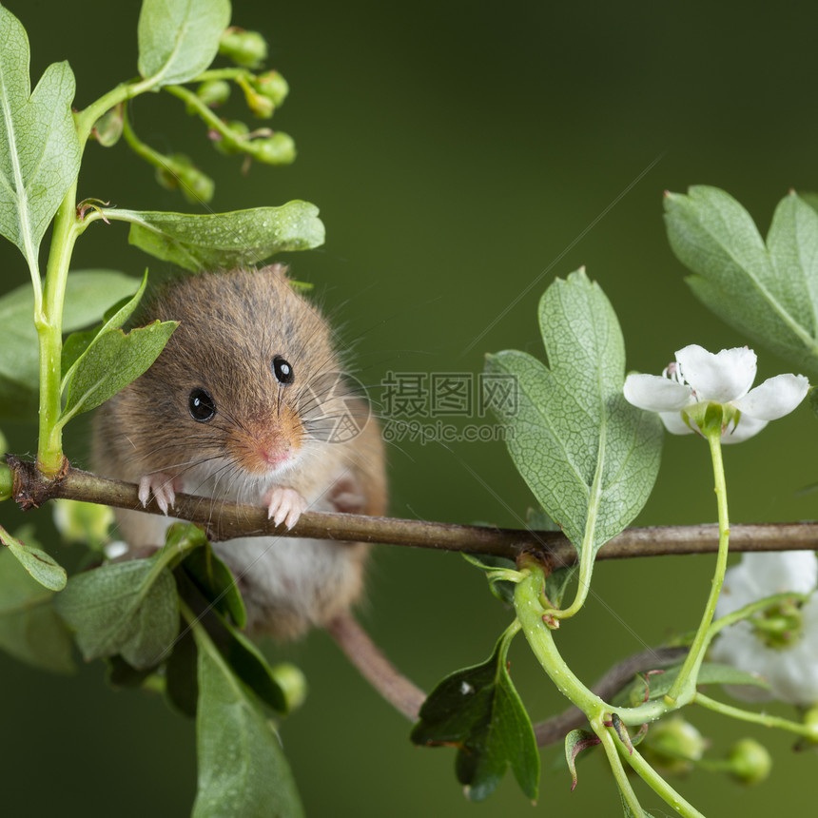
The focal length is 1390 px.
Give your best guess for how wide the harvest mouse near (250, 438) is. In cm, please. 3.2 cm
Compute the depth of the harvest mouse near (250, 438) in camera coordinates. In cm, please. 16.2 cm
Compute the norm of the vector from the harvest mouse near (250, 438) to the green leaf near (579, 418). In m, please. 0.040 m
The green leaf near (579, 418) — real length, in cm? 2.9 cm
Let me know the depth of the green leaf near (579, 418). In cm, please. 14.6 cm
